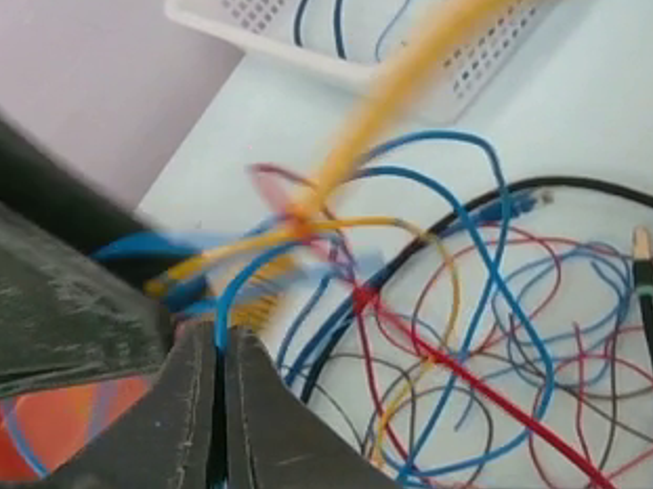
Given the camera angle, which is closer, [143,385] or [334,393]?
[334,393]

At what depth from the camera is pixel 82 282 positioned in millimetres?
138

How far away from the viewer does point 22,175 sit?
16.7cm

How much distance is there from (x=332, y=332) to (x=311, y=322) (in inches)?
0.97

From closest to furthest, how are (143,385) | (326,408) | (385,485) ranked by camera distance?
(385,485)
(326,408)
(143,385)

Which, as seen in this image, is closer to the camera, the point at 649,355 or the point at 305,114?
the point at 649,355

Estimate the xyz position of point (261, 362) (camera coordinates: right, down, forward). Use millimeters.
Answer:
(-10, 17, 121)

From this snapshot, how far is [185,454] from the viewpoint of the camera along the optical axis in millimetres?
86

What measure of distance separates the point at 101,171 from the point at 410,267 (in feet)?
1.259

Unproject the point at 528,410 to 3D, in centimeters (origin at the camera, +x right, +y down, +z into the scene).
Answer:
(10.9, 9.1, 46.3)

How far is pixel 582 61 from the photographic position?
1.917 feet

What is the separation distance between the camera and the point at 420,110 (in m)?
0.598

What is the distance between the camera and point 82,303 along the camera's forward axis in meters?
0.139

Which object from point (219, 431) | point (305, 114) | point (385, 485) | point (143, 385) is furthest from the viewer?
point (305, 114)

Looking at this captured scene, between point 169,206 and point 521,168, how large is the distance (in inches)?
13.35

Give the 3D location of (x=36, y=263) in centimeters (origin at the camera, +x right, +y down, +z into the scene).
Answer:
(-5.0, 0.3, 13.7)

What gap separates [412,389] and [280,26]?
436mm

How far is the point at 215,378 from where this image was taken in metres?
0.115

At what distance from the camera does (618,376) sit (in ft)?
1.470

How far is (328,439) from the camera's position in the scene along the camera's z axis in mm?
93

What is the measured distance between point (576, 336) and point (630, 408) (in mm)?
52

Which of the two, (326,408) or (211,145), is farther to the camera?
(211,145)
